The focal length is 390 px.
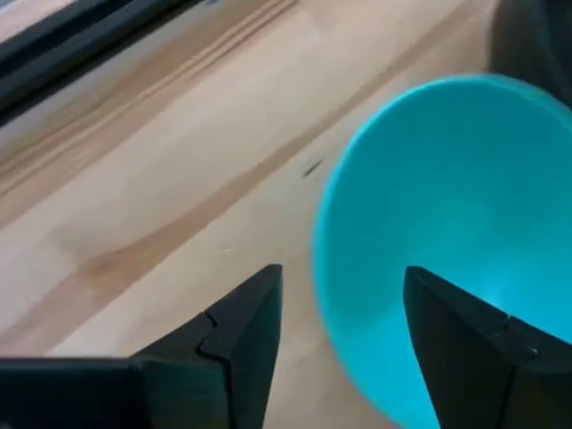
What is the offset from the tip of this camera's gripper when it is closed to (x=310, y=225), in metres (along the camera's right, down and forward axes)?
(-0.004, -0.014, 0.108)

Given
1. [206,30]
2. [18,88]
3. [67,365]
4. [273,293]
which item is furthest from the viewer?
[206,30]

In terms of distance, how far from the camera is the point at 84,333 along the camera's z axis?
0.631 feet

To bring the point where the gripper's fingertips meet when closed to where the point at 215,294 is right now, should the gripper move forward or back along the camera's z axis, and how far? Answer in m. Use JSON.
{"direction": "forward", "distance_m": 0.097}

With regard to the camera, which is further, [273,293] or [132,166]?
[132,166]

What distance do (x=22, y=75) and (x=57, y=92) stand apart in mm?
15

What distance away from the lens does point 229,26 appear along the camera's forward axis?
216 mm

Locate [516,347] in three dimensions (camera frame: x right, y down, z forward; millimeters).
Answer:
(37, 21, 59)

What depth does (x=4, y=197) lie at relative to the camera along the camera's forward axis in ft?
0.625

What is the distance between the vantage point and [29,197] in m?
0.192

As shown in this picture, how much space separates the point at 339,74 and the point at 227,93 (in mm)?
67

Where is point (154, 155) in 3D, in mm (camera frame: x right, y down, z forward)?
(-67, -30, 204)

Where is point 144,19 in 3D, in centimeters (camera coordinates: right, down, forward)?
(-7.1, -9.8, 20.0)

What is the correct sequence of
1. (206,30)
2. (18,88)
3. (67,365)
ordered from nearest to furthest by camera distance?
(67,365) < (18,88) < (206,30)

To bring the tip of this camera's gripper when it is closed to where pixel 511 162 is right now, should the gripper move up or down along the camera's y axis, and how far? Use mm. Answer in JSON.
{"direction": "up", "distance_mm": 47}

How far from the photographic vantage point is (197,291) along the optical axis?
20.3cm

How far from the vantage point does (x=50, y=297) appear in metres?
0.191

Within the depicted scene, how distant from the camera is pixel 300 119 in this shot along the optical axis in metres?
0.220

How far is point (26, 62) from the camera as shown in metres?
0.187

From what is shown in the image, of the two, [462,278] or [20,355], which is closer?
[20,355]

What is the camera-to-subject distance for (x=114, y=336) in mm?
195

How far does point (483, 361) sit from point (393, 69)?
0.208 meters

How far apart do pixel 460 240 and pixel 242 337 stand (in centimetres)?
18.1

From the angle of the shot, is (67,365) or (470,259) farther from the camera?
(470,259)

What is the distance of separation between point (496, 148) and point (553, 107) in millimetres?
31

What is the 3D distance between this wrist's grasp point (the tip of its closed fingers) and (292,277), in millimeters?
106

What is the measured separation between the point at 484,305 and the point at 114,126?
0.189 metres
